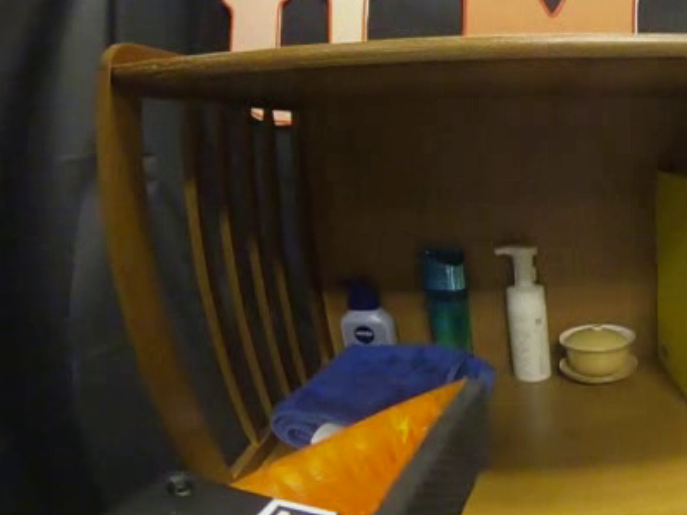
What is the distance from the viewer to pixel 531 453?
49.8 cm

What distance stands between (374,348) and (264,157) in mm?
259

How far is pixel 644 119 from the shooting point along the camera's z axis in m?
0.581

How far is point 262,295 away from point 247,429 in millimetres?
161

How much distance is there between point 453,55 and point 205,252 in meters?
0.311

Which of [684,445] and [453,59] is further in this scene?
[684,445]

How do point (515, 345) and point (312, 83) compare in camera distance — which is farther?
point (515, 345)

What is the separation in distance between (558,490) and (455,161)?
436mm

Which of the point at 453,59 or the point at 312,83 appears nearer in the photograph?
the point at 453,59

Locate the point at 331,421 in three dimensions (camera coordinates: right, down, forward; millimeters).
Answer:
(-25, 175, 525)

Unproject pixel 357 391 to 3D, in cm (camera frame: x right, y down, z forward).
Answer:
(0.4, 14.9, 55.0)

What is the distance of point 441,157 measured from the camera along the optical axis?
666mm

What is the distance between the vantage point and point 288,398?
22.30 inches

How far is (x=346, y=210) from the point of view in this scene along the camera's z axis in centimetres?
71.6

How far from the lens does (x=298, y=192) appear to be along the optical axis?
0.697 meters

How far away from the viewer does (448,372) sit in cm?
54.2

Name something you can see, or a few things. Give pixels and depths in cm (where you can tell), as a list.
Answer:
- small blue-capped bottle (365,316): 69.4 cm
- blue folded cloth (377,383): 55.1 cm
- wooden shelf (532,64)
- lidded cup (596,352): 58.0 cm
- white pump bottle (529,316): 63.5 cm
- teal bottle (445,300): 65.9 cm

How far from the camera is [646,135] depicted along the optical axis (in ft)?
1.916
